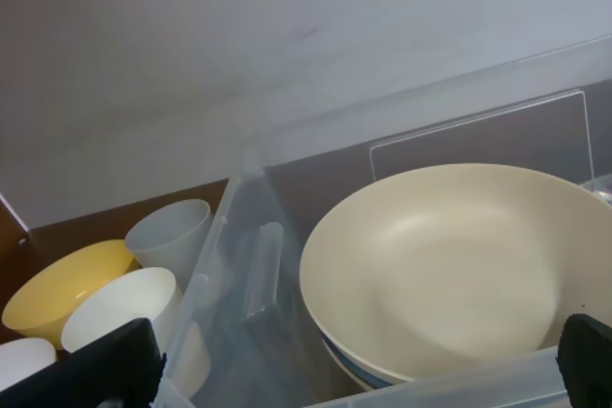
fingers to the yellow bowl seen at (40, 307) how far 44.6 cm.
